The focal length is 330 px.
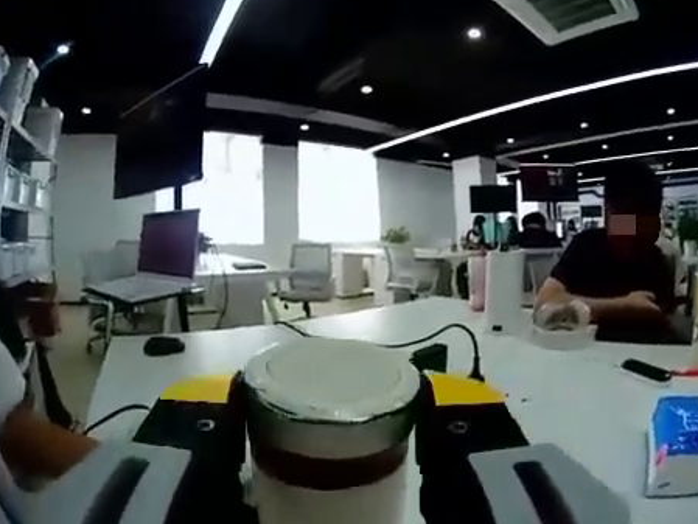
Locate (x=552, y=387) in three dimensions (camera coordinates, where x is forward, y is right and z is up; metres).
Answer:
(0.455, 0.350, -0.225)

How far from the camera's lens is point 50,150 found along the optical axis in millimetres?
1966

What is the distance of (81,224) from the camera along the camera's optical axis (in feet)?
11.064

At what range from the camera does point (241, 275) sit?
2.369 metres

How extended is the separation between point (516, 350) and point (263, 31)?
10.930ft

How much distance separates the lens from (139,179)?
941 mm

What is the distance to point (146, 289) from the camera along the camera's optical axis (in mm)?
844

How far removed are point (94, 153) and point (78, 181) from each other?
470 mm

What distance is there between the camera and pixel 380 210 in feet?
19.146

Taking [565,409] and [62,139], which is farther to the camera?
[62,139]

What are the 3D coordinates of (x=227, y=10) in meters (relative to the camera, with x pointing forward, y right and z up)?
(1.671, -0.832, 1.747)

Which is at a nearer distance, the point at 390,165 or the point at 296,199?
the point at 296,199

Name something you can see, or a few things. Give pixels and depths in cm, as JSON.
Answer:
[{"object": "white desk", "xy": [558, 400], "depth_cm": 41.0}, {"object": "cup lid", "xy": [330, 387], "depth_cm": 9.5}]

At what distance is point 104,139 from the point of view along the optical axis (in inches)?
137.85

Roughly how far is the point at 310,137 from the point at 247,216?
178.8cm

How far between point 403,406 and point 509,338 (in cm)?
77.1

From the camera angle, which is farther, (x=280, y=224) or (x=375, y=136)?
(x=375, y=136)

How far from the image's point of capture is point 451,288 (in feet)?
12.524
